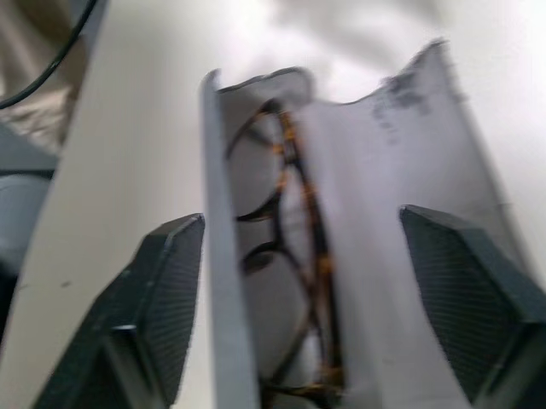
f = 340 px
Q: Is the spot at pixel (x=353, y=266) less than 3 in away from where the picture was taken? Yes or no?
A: No
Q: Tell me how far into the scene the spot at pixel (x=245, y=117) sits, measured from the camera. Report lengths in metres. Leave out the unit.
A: 0.18
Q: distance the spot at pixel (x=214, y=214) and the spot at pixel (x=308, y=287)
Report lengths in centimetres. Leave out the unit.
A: 5
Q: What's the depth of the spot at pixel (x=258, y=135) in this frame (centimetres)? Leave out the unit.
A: 17
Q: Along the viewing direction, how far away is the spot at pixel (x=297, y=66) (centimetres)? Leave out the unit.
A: 19
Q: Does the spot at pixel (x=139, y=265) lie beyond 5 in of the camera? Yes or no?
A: No
